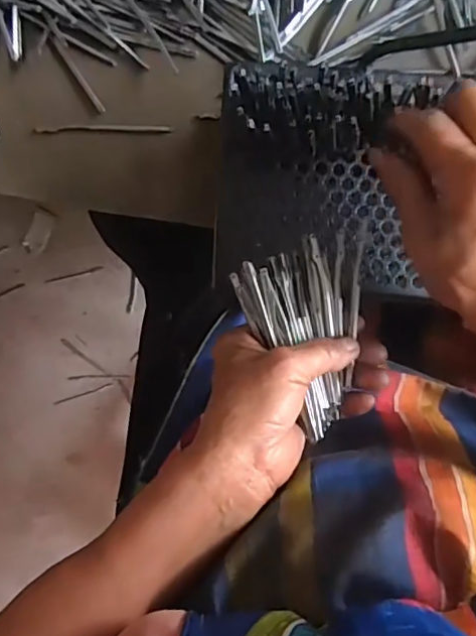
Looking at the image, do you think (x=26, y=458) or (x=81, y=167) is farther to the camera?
(x=26, y=458)

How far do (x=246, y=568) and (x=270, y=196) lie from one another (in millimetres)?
238

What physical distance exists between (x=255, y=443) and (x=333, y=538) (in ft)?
0.209

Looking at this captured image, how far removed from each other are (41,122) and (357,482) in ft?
1.203

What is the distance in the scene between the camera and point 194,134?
0.465 m

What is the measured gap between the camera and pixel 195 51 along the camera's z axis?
1.532ft

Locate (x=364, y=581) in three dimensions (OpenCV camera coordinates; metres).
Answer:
(0.062, 0.129, 0.263)

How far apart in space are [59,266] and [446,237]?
81.0cm

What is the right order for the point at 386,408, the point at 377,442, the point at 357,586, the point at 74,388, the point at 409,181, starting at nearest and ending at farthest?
the point at 357,586 → the point at 409,181 → the point at 377,442 → the point at 386,408 → the point at 74,388

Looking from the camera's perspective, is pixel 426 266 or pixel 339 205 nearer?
pixel 426 266

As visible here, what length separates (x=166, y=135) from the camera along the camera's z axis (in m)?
0.469

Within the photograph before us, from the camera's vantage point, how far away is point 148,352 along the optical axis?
1.719 ft

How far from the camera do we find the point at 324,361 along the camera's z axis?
0.322m

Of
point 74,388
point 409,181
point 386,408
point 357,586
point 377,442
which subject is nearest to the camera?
point 357,586

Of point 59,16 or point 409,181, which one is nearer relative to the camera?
point 409,181

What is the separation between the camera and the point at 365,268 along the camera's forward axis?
0.384m

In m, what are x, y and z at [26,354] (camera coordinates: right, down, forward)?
(-0.364, 0.066, 0.982)

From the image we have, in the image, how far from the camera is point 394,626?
7.09 inches

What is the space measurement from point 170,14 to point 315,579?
0.421 m

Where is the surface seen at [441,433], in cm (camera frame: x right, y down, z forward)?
(14.0, 8.0, 37.6)

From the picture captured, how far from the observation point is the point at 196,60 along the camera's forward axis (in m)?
0.466

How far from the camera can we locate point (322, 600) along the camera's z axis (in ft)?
0.861

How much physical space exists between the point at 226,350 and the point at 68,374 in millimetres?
716
